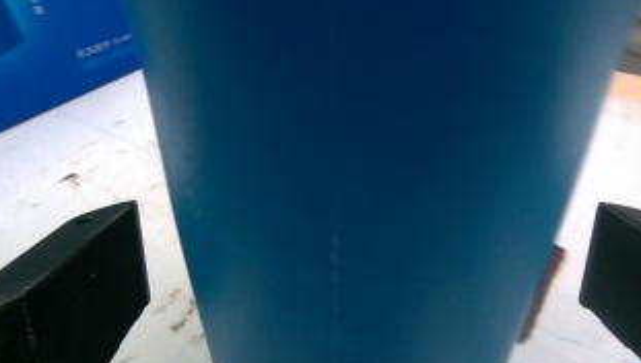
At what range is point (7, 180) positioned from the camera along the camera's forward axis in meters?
0.25

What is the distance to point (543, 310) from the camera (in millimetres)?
171

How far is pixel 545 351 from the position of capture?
0.16 meters

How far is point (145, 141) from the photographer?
0.28 m

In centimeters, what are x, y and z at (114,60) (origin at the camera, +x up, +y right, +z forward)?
(9.1, -15.5, 33.8)

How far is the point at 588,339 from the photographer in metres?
0.16

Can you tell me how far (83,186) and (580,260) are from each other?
0.813ft

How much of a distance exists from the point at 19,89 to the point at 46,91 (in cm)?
1.7

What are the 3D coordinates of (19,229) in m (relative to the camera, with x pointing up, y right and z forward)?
(-0.024, -0.148, 0.219)

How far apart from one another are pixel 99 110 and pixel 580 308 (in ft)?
1.00

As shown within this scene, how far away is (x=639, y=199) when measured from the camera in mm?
217

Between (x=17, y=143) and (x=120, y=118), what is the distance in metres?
0.06

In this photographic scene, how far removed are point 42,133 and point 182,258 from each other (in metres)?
0.16

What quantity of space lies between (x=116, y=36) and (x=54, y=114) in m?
0.07

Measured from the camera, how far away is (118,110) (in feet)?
1.01

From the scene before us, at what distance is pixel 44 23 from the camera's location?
289 millimetres

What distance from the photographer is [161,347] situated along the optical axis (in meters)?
0.17

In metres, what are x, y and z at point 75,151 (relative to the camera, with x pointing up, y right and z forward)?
(0.018, -0.149, 0.271)
